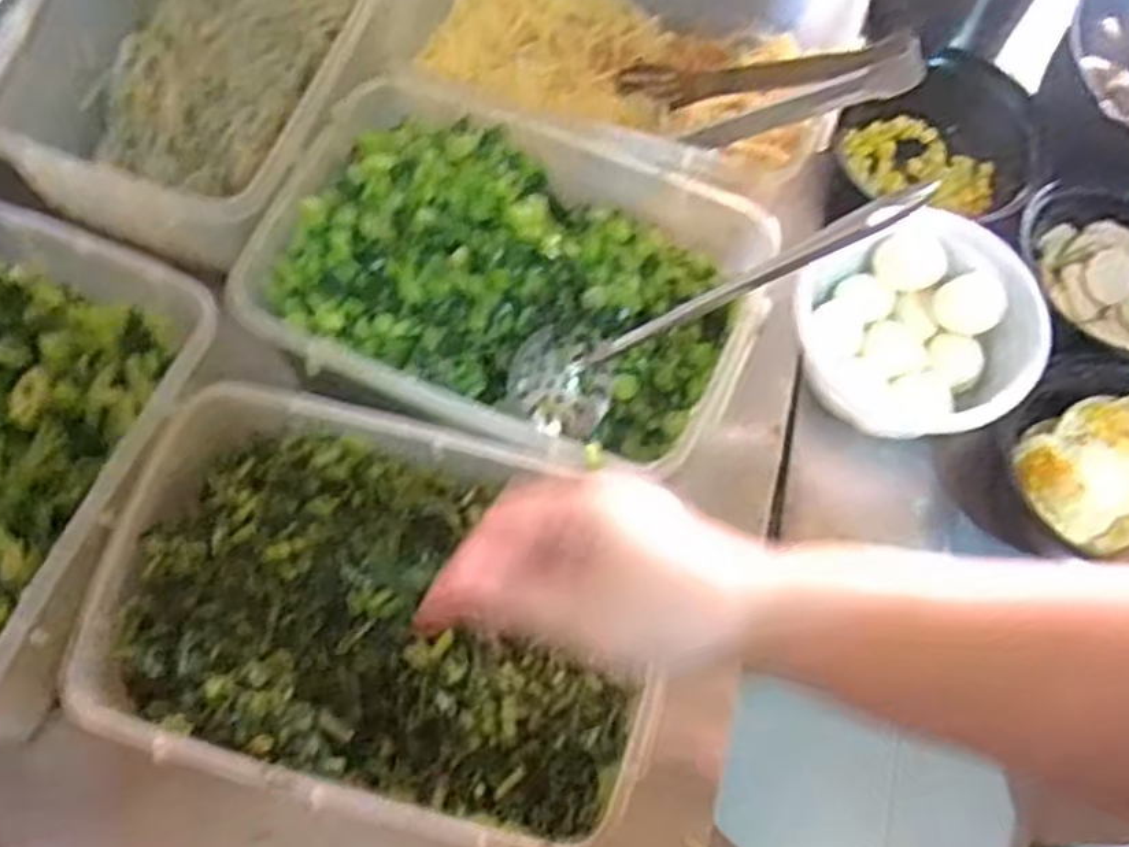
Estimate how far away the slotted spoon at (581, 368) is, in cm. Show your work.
Opposite edges: (569, 440), (936, 182)
True size across the view ≈ 28.1 cm
Apparent size = √((936 − 569)² + (440 − 182)²) = 449 px
Focal length ≈ 910 px
Depth = focal length × true size ÷ apparent size = 910 × 28.1 ÷ 449 = 57.0 cm
